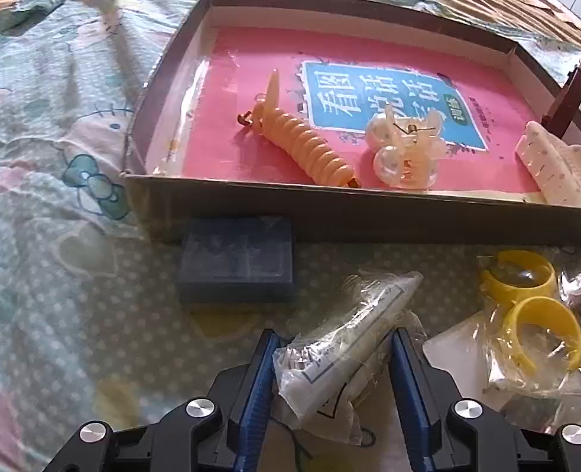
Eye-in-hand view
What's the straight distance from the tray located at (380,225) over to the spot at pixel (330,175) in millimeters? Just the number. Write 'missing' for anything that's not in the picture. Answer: 35
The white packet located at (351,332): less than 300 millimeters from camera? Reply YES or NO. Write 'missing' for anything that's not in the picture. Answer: YES
